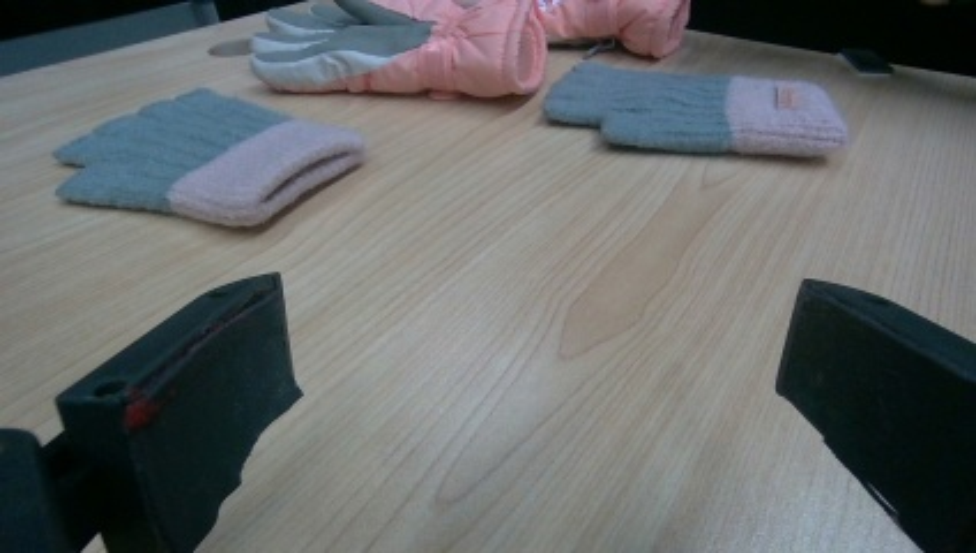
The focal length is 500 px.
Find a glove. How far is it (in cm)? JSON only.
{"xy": [694, 114], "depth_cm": 26.7}
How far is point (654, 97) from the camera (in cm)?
28.5
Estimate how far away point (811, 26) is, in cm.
40.4
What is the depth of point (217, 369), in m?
0.069
